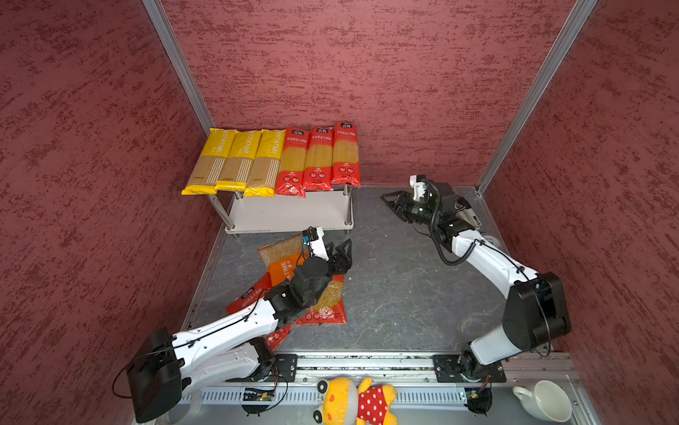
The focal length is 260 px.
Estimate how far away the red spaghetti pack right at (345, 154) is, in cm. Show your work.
Edges: (332, 154), (358, 154)
Physical size ≈ 8.3 cm
Size in the image = 358 - 332 = 26 px
Depth = focal length × physical size / size in the image = 260 × 8.3 / 26 = 83.0 cm
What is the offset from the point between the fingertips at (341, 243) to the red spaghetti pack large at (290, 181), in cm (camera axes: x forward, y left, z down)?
-3.0, 14.4, -18.0
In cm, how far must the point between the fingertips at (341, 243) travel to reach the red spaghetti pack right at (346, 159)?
25.8
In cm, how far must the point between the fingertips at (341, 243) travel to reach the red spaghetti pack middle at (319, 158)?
26.7
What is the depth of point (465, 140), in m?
1.067
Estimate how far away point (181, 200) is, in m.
0.864
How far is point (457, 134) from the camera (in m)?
1.048
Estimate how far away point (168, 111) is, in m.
0.794
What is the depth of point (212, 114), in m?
0.987
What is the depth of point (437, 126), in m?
1.012
